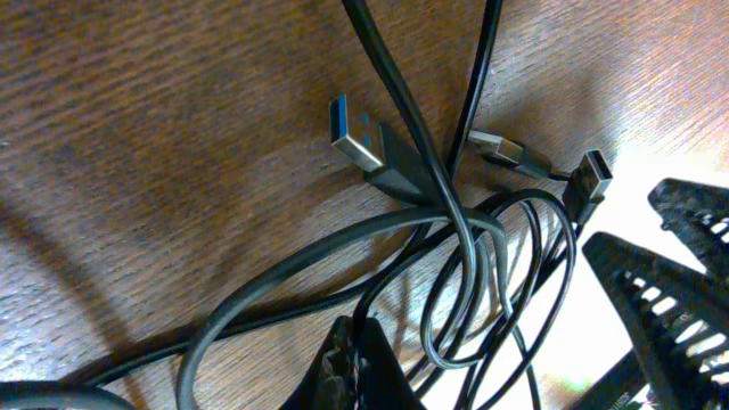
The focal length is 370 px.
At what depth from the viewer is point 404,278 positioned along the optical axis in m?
0.122

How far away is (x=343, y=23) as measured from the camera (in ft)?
0.239

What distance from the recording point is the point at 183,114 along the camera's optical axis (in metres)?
0.065

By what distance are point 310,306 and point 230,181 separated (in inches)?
1.74

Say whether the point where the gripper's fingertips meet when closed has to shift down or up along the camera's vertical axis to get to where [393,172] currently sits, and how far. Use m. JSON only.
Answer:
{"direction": "up", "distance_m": 0.041}

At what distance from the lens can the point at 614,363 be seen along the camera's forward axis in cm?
39.3

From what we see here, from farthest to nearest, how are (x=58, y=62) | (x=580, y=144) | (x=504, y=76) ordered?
1. (x=580, y=144)
2. (x=504, y=76)
3. (x=58, y=62)

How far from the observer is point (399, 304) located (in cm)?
12.8

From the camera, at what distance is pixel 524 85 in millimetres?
109

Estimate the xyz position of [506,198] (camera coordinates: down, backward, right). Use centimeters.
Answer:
(-0.2, -12.3, 4.7)

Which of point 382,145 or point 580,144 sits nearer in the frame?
point 382,145

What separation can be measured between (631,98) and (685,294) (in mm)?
77

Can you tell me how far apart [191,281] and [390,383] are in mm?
49

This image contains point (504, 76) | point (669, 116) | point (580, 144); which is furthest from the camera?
point (669, 116)

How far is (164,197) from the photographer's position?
70 millimetres

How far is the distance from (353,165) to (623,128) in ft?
0.430

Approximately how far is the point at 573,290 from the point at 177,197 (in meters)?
0.220

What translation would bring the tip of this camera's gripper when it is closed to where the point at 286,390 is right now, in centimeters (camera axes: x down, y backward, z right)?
(2.5, -2.3, -2.4)

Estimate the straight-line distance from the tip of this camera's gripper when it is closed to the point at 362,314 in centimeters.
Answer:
0.5

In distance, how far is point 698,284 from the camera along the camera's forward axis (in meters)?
0.113

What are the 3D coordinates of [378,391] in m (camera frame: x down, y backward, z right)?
(0.030, -0.060, 0.002)

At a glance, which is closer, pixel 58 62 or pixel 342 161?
pixel 58 62

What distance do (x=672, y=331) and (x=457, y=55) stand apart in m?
0.124

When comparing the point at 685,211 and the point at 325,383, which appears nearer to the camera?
the point at 325,383

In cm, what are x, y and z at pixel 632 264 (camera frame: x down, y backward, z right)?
(2.1, -12.8, 9.4)

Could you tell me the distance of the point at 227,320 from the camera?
83 millimetres

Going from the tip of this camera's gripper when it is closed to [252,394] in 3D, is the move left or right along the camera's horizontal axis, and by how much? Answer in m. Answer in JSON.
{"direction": "left", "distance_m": 0.033}
